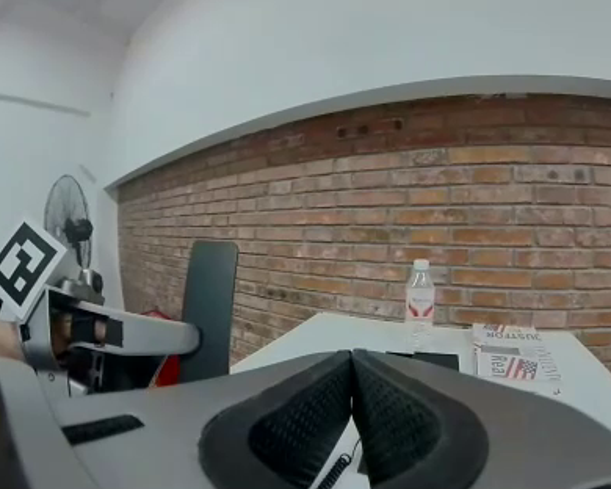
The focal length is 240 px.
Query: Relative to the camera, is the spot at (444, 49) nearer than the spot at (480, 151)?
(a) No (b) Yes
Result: b
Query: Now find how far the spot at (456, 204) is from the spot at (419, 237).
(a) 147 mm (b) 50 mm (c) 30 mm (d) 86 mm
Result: a
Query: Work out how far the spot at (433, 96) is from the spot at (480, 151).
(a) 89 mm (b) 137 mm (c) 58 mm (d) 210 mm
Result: d
